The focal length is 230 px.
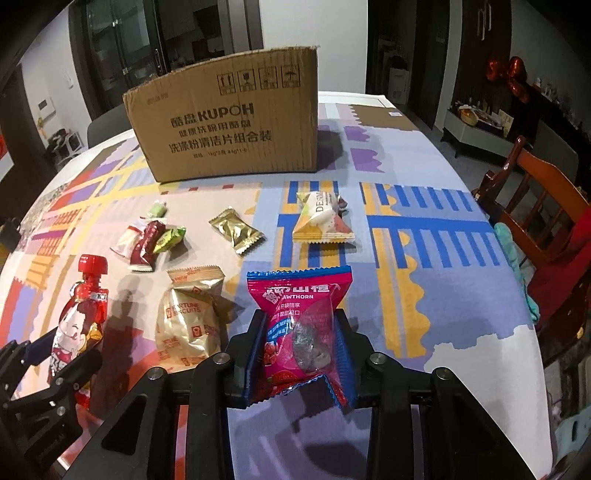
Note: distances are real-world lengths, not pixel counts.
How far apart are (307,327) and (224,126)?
219 millimetres

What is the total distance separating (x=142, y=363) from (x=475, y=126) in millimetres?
2456

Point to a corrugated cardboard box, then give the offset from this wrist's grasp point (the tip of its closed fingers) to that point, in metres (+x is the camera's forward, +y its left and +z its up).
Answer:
(229, 126), offset (0.078, 0.075, 0.173)

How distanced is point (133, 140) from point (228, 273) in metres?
0.620

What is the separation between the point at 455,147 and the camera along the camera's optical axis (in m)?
1.732

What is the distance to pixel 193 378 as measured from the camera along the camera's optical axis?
6.0cm

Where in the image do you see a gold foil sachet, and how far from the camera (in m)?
[236, 231], 0.201 m

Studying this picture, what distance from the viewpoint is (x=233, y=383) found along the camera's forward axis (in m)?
0.065

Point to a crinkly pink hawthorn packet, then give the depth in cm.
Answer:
(301, 325), 9.5 cm

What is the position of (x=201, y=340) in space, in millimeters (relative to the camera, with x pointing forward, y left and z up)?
(122, 59, -52)

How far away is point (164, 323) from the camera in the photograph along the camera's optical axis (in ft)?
0.415

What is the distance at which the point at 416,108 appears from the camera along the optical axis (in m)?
2.381

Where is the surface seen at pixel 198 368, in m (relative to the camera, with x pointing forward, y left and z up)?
(0.066, 0.034, -0.039)

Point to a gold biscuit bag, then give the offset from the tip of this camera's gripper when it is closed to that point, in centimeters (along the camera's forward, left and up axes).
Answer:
[190,325], offset (-0.5, 6.7, -0.7)

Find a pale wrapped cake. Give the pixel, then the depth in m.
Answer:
[321,220], 0.180 m

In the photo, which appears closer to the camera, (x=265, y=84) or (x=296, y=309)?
(x=296, y=309)

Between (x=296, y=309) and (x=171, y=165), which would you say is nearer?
(x=296, y=309)

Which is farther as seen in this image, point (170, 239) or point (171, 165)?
point (171, 165)

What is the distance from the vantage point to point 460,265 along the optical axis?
0.175 m

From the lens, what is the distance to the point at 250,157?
0.243m

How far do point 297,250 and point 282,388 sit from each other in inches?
5.12

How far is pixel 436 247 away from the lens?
7.47 inches
